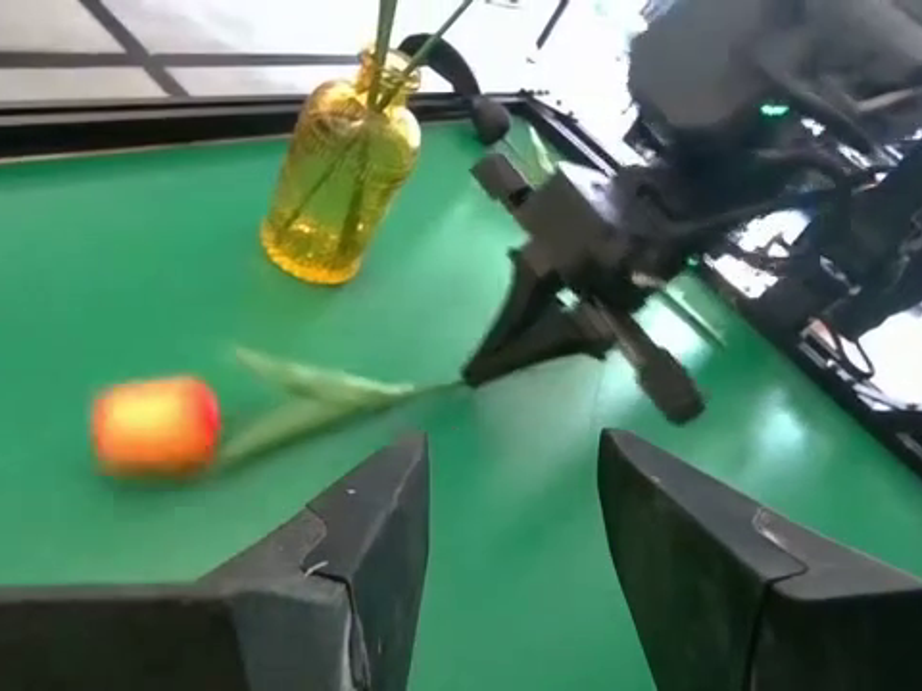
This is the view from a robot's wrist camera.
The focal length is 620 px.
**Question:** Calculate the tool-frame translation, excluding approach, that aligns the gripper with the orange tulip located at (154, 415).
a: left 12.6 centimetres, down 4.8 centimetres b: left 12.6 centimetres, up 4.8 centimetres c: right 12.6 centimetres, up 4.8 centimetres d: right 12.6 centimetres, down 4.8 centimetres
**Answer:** a: left 12.6 centimetres, down 4.8 centimetres

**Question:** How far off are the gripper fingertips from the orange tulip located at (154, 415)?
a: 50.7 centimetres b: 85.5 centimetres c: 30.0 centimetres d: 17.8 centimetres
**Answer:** d: 17.8 centimetres

